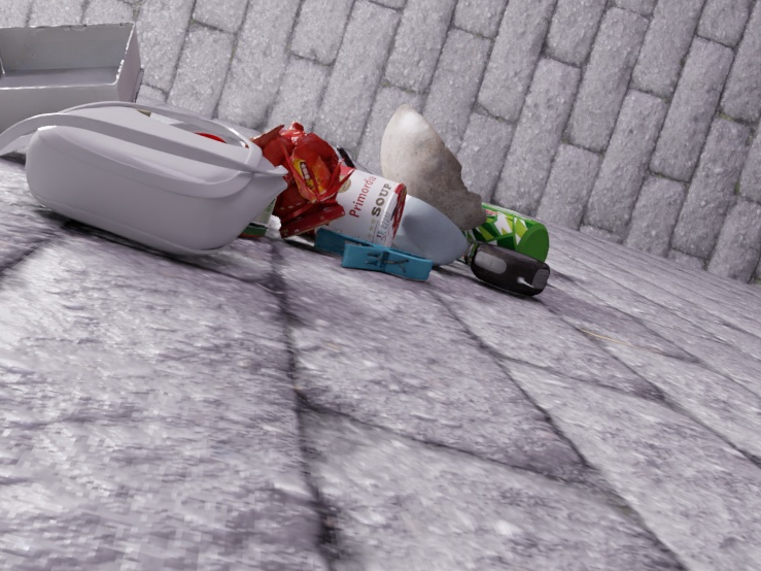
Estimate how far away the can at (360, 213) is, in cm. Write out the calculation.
Edges: (314, 227), (404, 187)
Actual span ~ 10.8 cm
Span in pixels = sqrt((404 - 314)**2 + (227 - 187)**2) = 98 px
Focal length ~ 940 px
Distance = focal length * actual span / span in pixels = 940 * 10.8 / 98 = 103.6 cm
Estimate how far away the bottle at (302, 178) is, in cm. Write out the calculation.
Edges: (294, 122), (322, 225)
Actual span ~ 10.7 cm
Span in pixels = sqrt((322 - 294)**2 + (225 - 122)**2) = 107 px
Distance = focal length * actual span / span in pixels = 940 * 10.7 / 107 = 94.0 cm
